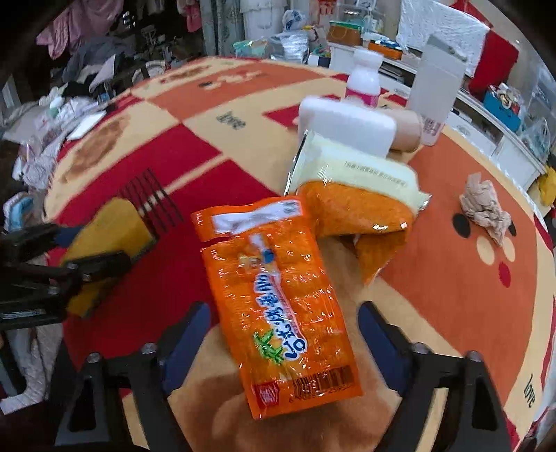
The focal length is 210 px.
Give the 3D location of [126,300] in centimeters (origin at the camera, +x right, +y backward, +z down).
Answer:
(-11.7, -13.1, 4.1)

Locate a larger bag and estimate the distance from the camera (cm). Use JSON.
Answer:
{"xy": [354, 195], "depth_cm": 12.0}

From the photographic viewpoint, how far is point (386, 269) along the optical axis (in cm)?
14.0

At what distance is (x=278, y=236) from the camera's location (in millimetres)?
126

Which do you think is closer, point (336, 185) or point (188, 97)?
point (336, 185)

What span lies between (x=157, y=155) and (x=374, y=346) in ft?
0.927

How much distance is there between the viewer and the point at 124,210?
13.5 centimetres

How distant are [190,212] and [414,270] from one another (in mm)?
185

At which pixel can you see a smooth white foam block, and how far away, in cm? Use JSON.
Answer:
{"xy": [344, 125], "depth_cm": 15.7}

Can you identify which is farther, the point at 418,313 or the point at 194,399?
the point at 418,313

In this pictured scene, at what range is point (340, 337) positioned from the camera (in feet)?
0.335

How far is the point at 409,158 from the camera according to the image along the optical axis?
207mm

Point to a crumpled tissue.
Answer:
(483, 204)

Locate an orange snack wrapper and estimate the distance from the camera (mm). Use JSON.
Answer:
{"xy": [278, 298], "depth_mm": 112}

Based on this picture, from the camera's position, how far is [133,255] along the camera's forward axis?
137 millimetres

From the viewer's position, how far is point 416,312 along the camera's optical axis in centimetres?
12.4

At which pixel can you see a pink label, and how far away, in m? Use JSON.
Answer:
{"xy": [363, 97], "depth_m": 0.225}

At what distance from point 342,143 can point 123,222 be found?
0.192m

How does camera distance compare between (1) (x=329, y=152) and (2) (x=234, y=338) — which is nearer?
(2) (x=234, y=338)

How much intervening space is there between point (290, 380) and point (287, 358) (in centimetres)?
1.2

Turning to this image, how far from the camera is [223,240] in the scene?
0.431 ft

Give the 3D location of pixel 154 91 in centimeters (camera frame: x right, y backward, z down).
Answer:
(-32.4, -37.4, -40.1)
